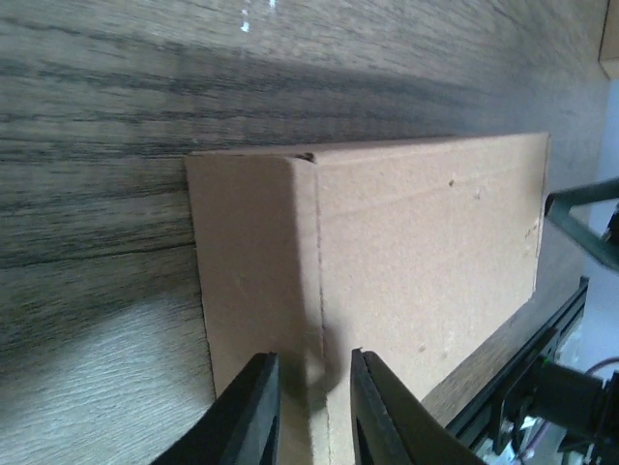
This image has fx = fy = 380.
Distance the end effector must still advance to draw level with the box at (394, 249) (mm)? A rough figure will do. 24
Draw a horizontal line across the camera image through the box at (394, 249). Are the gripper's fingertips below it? yes
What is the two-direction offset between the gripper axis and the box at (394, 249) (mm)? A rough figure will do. 22 to the right and 23 up
